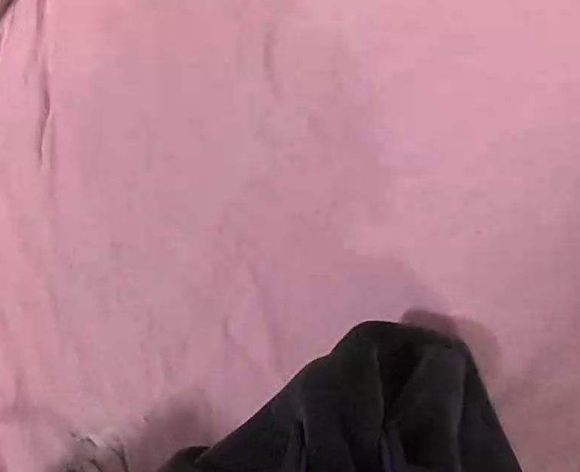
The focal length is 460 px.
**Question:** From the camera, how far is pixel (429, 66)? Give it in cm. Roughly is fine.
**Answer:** Approx. 19 cm.

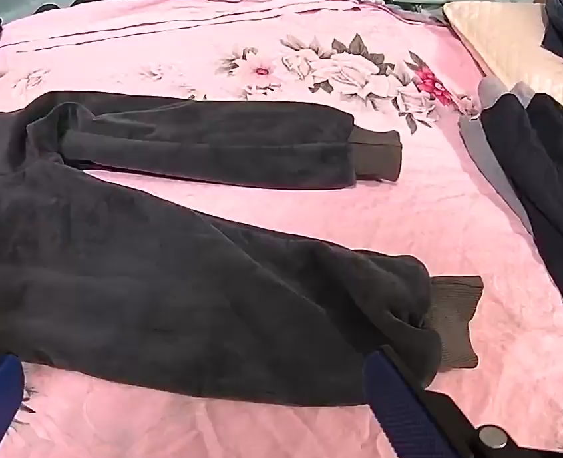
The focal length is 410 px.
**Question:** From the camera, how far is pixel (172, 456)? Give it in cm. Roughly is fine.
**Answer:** Approx. 23 cm.

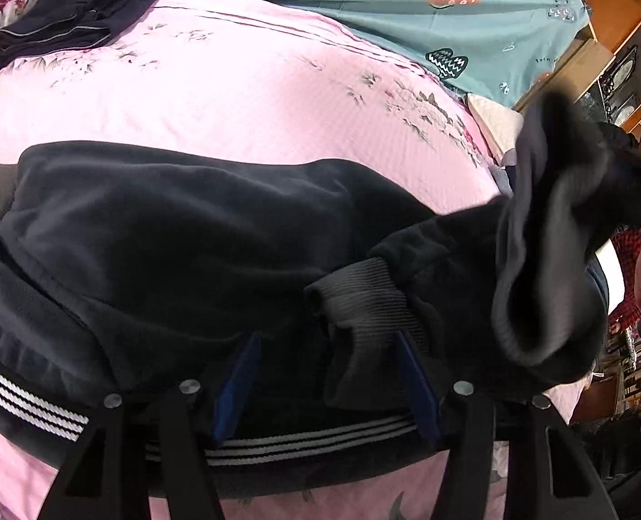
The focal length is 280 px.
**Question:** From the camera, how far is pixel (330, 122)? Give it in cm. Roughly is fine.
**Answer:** Approx. 27 cm.

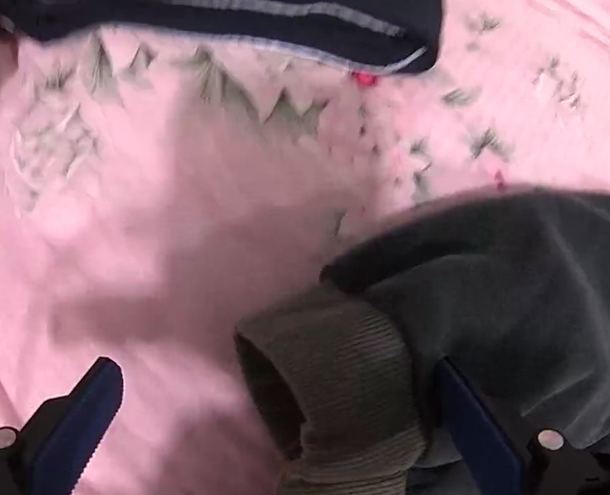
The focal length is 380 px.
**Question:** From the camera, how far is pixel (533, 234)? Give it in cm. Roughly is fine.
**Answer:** Approx. 13 cm.

